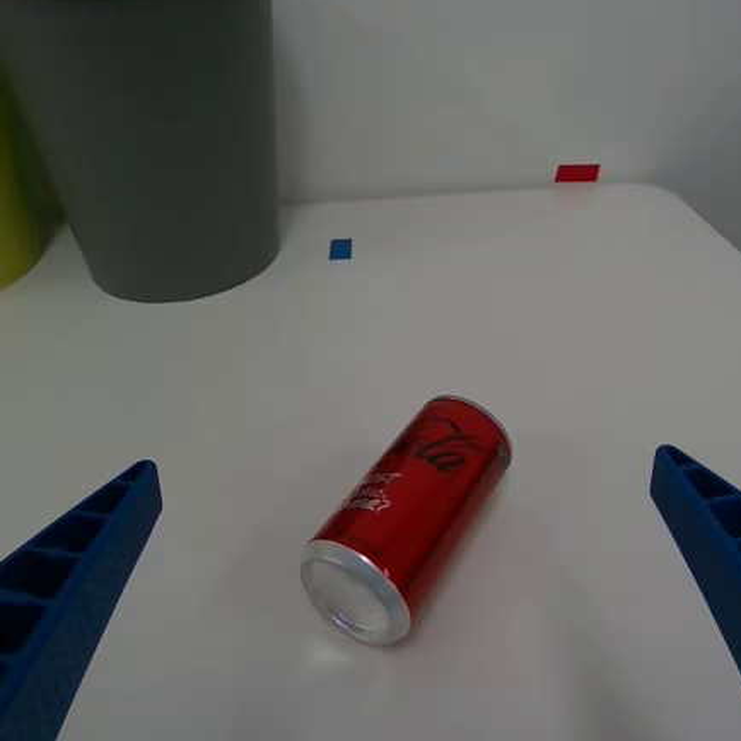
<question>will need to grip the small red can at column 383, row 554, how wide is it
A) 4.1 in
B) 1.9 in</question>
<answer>B)</answer>
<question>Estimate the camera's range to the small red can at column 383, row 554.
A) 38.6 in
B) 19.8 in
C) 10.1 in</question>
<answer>C)</answer>
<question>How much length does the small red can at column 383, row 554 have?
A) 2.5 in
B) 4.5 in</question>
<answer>B)</answer>
